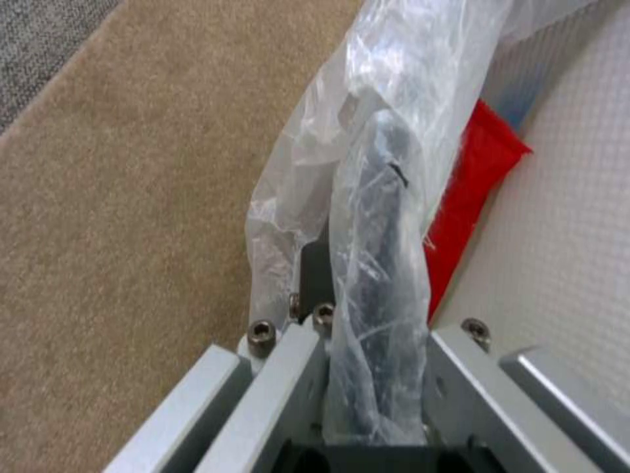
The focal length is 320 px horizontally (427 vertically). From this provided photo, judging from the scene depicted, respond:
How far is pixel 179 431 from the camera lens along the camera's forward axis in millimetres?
64

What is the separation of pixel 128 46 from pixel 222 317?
24.9 cm

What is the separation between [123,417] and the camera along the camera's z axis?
0.263 m

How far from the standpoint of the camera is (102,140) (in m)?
0.315

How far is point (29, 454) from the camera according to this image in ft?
0.775

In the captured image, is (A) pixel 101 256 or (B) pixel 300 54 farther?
(B) pixel 300 54

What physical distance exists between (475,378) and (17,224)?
351mm

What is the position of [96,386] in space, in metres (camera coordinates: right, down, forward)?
(-0.179, 0.091, 0.262)

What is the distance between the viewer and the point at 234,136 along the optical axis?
373 millimetres

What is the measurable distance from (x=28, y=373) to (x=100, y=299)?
0.200ft

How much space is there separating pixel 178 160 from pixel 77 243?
10.8 centimetres

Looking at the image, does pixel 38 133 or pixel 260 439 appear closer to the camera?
pixel 260 439

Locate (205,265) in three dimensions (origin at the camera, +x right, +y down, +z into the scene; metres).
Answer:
(-0.109, 0.019, 0.321)

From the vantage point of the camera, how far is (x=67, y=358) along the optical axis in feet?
0.851

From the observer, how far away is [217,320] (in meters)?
0.312

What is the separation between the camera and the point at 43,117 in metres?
0.300

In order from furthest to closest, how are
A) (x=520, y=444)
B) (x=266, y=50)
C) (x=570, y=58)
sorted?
1. (x=266, y=50)
2. (x=570, y=58)
3. (x=520, y=444)

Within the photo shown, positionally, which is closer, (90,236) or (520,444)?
(520,444)

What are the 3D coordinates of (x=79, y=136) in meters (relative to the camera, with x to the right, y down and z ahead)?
(-0.227, -0.075, 0.308)

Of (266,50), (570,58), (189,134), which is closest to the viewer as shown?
(570,58)

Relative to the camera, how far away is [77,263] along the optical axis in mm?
279

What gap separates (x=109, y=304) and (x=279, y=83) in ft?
0.909

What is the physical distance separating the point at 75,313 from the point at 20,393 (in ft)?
0.175
